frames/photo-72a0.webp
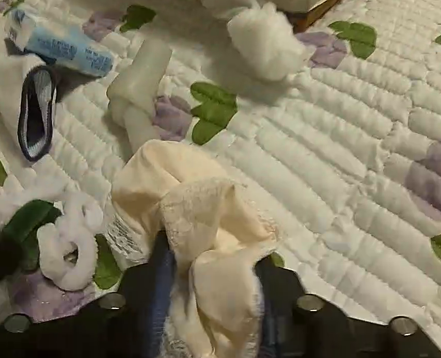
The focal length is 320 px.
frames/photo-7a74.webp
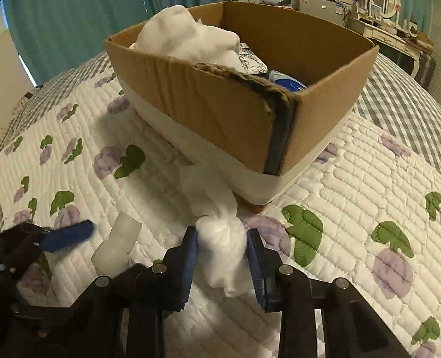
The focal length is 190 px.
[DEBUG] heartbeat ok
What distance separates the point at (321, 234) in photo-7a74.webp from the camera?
12.1 centimeters
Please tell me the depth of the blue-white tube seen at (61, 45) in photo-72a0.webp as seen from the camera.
17.2 centimeters
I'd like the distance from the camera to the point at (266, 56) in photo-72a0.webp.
15.7 centimeters
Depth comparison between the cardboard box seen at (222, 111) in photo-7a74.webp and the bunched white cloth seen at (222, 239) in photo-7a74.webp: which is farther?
the bunched white cloth
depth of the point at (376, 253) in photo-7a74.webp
10.1 centimeters
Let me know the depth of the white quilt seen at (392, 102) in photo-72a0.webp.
15.1 centimeters
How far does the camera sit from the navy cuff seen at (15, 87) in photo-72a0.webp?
16.3 centimeters
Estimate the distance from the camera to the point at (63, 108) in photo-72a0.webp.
20.3 centimeters
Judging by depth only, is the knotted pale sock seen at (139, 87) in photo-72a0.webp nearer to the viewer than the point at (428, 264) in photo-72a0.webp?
no
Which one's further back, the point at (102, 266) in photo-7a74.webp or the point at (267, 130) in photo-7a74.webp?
the point at (102, 266) in photo-7a74.webp
